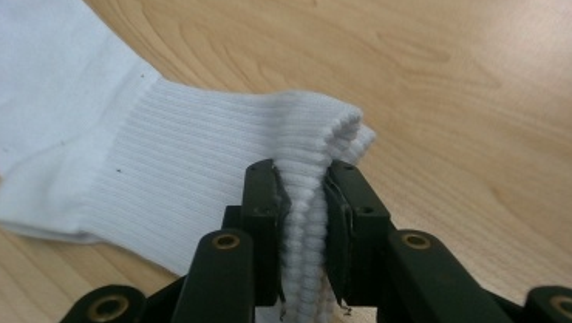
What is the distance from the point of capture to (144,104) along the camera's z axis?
152 mm

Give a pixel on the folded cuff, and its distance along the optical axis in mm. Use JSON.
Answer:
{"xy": [198, 169], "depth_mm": 123}

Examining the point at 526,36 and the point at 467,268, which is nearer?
the point at 467,268

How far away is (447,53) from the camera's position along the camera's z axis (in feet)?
0.552

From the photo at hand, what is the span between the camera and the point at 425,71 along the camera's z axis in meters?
0.164

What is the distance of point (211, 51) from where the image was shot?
0.175 metres

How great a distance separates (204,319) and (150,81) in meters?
0.138

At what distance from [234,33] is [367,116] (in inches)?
3.30

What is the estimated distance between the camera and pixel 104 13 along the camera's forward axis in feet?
0.623

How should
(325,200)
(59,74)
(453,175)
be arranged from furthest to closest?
(59,74) > (453,175) > (325,200)

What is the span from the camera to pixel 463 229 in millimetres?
134

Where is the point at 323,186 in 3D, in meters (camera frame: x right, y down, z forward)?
(0.010, 0.007, 0.092)

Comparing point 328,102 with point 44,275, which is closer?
point 328,102

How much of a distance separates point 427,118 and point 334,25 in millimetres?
69

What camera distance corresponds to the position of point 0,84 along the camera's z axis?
0.166 m

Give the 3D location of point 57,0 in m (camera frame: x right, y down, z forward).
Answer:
(-0.127, -0.090, 0.181)

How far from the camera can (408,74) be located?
0.164 meters

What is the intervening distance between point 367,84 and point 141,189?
11.1 cm
